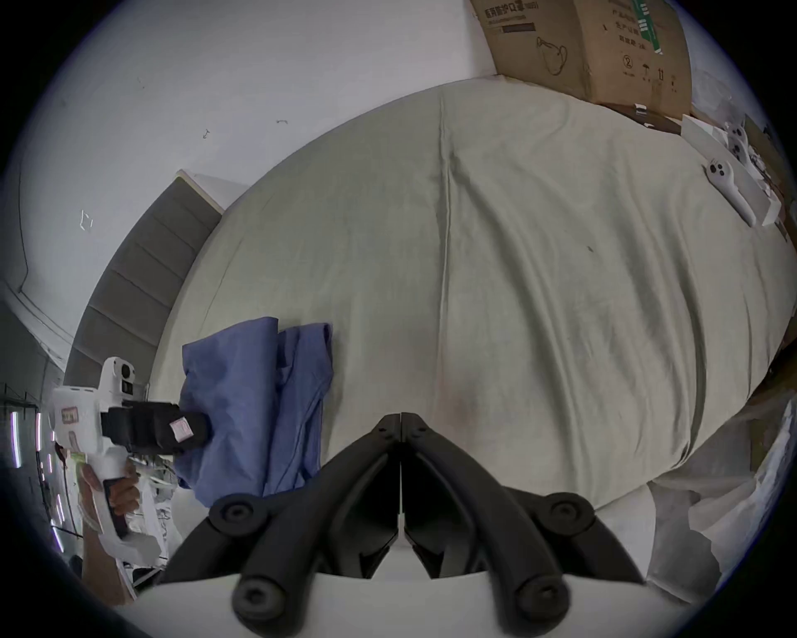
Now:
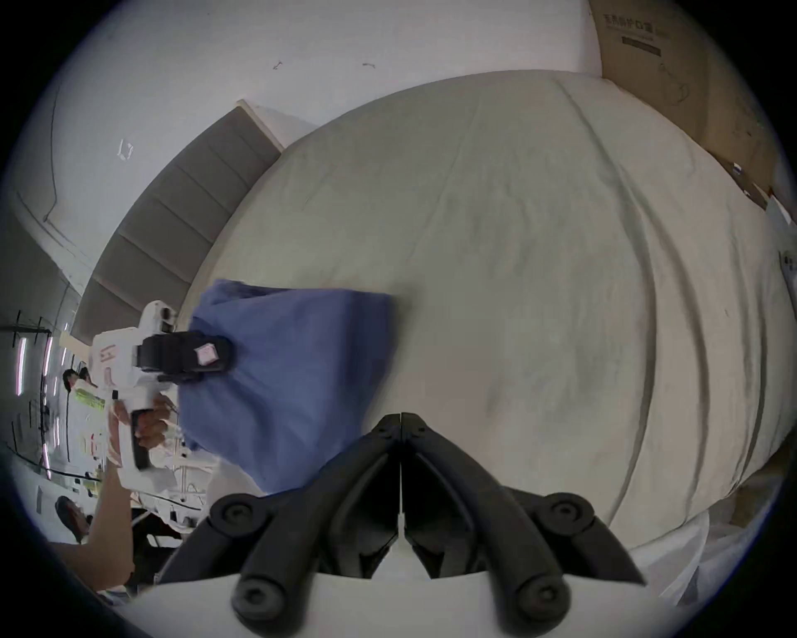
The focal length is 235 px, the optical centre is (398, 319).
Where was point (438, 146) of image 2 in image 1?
[314, 195]
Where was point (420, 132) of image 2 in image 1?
[308, 184]
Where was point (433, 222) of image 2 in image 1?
[293, 264]
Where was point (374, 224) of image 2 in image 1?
[262, 275]
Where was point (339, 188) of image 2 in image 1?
[249, 248]
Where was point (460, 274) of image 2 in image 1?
[300, 300]
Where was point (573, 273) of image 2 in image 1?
[373, 274]
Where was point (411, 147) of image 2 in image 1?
[298, 200]
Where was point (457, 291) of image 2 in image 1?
[296, 313]
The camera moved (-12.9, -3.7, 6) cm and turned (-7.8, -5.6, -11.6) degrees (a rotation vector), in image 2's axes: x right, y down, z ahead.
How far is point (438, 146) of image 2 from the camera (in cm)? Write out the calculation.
In image 1: (314, 195)
Lens distortion: too large to triangulate
Estimated depth ≈ 30.4 cm
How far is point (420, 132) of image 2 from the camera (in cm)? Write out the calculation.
In image 1: (308, 184)
Lens distortion: too large to triangulate
Estimated depth ≈ 35.1 cm
